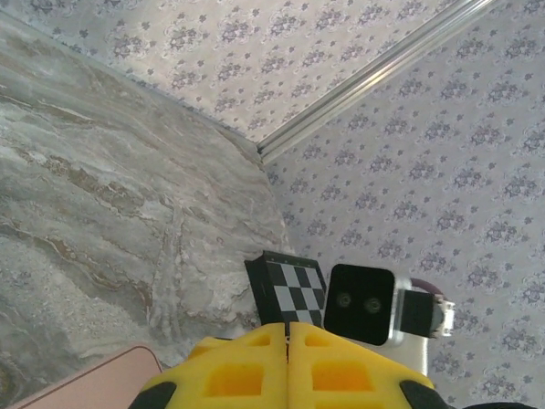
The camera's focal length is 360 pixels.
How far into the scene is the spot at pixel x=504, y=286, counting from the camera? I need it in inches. 23.8 in
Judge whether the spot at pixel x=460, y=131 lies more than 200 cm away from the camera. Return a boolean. false
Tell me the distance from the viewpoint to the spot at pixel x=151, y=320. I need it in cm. 38.8 cm
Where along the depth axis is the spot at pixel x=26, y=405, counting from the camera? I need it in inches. 7.7 in
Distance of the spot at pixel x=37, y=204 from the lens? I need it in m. 0.353 m
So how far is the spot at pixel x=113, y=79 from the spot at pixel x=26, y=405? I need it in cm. 47.5 cm
